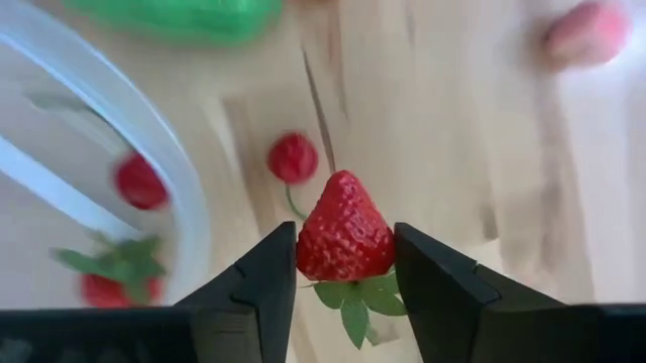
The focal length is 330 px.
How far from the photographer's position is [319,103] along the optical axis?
16.8 cm

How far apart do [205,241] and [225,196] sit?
2.7cm

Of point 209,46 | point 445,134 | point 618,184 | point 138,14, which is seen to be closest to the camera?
point 138,14

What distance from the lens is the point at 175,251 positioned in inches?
6.71

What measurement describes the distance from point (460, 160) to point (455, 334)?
13.2 cm

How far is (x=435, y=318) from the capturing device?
78mm

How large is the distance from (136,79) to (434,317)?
0.527 ft

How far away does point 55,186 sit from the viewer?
15.2cm

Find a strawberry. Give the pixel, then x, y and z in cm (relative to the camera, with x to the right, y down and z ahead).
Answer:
(344, 231), at (0.7, 1.4, 9.5)

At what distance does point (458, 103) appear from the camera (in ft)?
0.58

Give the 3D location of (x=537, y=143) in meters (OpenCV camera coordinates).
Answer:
(0.125, -0.022, 0.188)

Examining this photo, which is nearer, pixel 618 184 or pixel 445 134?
pixel 445 134

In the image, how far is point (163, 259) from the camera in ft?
0.56

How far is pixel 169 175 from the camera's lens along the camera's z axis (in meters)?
0.16

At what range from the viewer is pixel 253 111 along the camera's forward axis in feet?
0.54

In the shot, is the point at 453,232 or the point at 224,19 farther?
the point at 453,232

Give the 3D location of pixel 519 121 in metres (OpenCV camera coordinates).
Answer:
(0.112, -0.034, 0.184)

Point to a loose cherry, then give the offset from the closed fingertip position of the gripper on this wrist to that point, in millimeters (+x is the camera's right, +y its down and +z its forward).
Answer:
[293,157], offset (-24, -30, 42)

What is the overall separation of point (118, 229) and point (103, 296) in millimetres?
34
